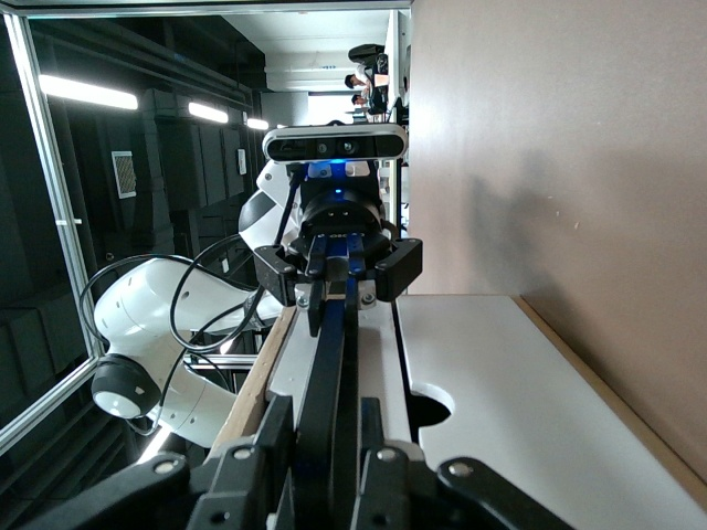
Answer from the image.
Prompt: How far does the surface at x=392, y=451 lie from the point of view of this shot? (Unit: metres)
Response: around 0.118 m

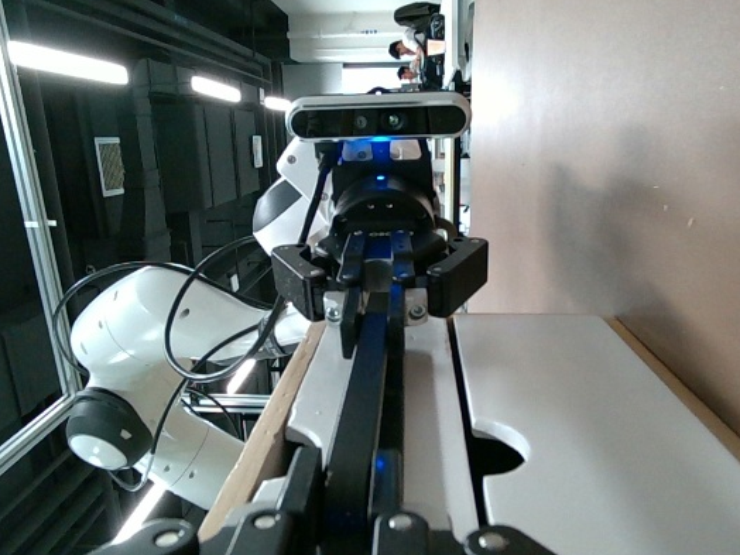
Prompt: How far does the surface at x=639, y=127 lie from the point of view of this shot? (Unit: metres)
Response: around 0.330 m

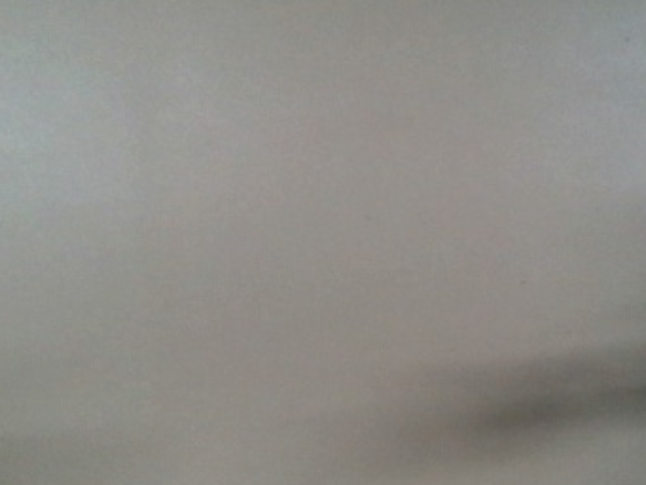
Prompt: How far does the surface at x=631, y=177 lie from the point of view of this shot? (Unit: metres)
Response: around 0.556 m

